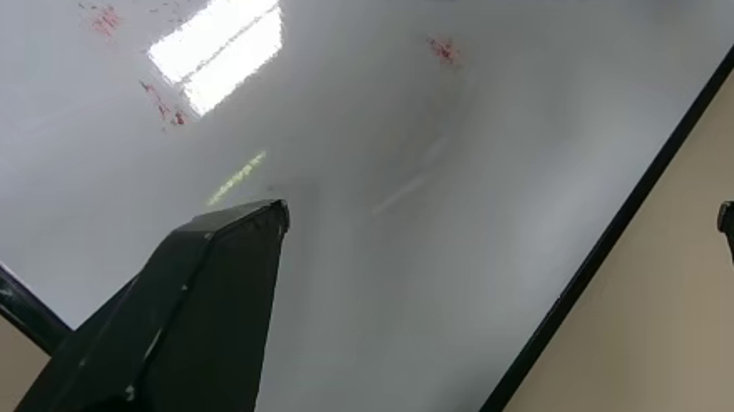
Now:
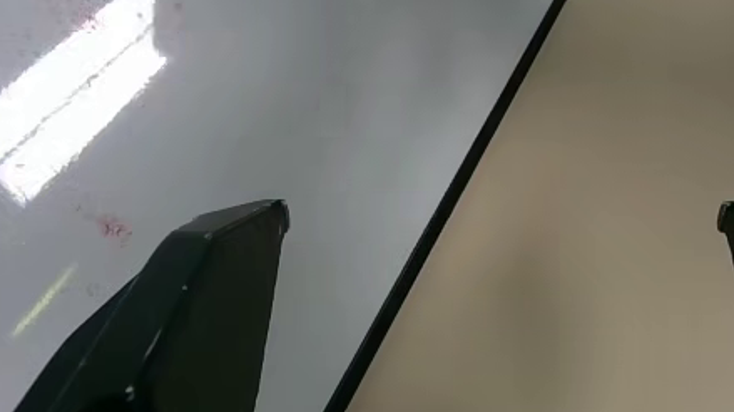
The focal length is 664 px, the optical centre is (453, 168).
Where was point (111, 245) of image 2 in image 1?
[417, 57]
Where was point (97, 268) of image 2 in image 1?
[405, 75]
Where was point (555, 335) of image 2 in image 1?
out of view
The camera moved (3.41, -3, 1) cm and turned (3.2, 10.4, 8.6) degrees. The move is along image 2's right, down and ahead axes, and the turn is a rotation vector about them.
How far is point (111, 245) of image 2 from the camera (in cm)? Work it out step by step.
Same point in image 1: (417, 57)
Lens distortion: small
With the camera's turn undone = (417, 57) rotated by (-3.2, -10.4, -8.6) degrees = (281, 108)
Parallax in x = 281 - 111 = 170 px
Pixels from centre = 281 - 453 = -172 px
Depth = (focal length * move right - pixels from centre * move ahead) / parallax = (664 * 3.41 - (-172) * 1) / 170 = (2264.24 - (-172)) / 170 = 2436.24 / 170 = 14.3 cm
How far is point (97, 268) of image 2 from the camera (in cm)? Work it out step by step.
Same point in image 1: (405, 75)
Lens distortion: small
With the camera's turn undone = (405, 75) rotated by (-3.2, -10.4, -8.6) degrees = (271, 128)
Parallax in x = 271 - 97 = 174 px
Pixels from centre = 271 - 453 = -182 px
Depth = (focal length * move right - pixels from centre * move ahead) / parallax = (664 * 3.41 - (-182) * 1) / 174 = (2264.24 - (-182)) / 174 = 2446.24 / 174 = 14.1 cm
